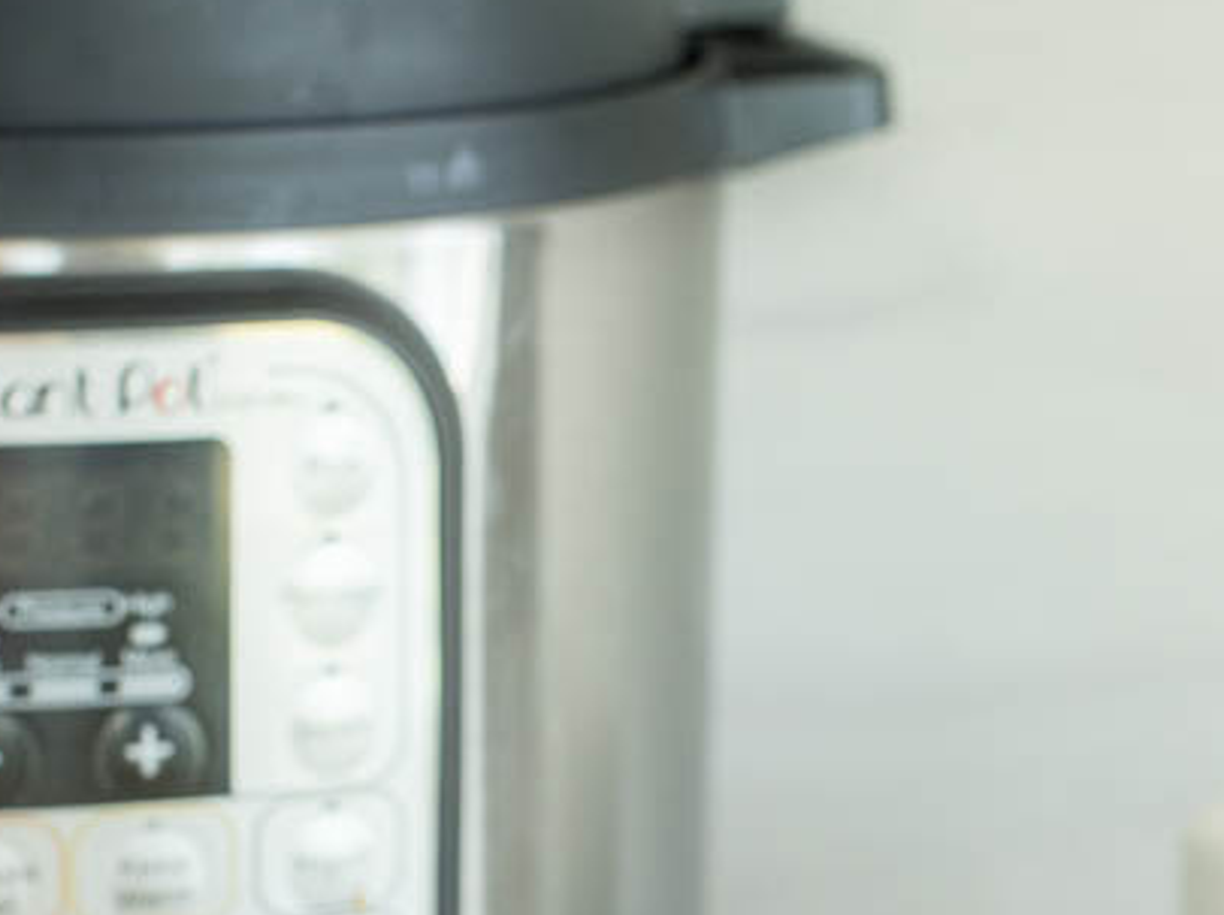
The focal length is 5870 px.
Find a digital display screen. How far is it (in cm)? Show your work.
Pixel: (58, 623)
Endpoints: (13, 804), (104, 442)
Size in pixels = sqrt((104 - 13)^2 + (804 - 442)^2) = 373 px
Real size: about 5.8 cm
Depth = focal length * real size / size in pixels = 5870 * 5.8 / 373 = 91.3 cm
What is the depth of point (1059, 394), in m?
1.143
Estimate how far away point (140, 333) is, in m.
0.909
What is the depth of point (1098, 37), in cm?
112.4
